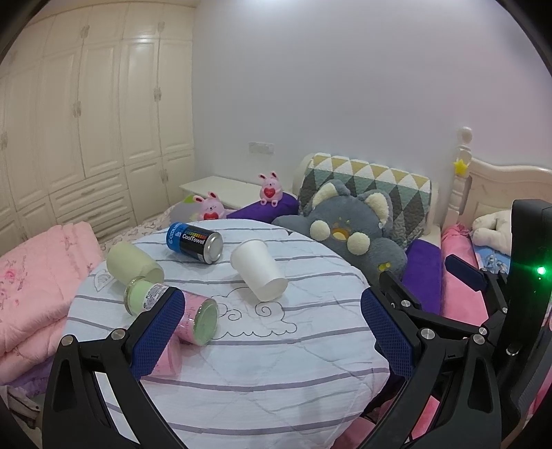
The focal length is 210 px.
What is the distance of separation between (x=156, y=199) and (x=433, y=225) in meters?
2.239

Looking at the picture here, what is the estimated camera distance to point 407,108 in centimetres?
77.1

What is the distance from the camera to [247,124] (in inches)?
58.92

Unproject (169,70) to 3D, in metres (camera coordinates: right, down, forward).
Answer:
(-0.998, -1.526, 1.482)

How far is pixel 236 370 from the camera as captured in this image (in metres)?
0.213

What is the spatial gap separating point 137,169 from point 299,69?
1.605 metres

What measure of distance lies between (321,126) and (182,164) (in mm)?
1516

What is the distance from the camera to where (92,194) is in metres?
1.353

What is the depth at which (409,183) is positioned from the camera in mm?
815

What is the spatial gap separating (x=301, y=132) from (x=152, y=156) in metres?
1.416

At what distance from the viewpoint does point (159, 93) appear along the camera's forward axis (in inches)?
59.93

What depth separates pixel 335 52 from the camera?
0.865 m

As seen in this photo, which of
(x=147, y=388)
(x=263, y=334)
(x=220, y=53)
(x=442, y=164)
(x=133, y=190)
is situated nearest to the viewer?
(x=147, y=388)

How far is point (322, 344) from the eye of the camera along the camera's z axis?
9.59 inches

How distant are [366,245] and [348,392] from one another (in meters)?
0.681

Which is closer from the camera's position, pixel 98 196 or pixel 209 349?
pixel 209 349

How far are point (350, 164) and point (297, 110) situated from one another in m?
0.505

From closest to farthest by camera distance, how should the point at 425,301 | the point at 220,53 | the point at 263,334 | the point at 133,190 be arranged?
the point at 263,334, the point at 425,301, the point at 220,53, the point at 133,190

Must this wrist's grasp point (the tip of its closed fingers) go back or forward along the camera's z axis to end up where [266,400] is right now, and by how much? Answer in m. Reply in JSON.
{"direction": "forward", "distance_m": 0.046}

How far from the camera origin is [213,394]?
179mm

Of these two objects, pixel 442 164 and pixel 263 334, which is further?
pixel 442 164

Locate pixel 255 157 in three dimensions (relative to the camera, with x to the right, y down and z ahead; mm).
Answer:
(-123, -529, 1569)

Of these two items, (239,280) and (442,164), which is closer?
(239,280)

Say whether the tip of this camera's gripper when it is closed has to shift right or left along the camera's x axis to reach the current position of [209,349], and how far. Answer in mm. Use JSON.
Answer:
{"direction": "left", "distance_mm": 81}

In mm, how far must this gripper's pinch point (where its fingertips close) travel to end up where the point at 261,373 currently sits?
161

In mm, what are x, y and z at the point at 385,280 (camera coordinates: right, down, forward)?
(92, 43, 150)

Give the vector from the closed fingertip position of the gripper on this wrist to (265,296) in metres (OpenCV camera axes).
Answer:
(-0.008, 0.071, 0.179)
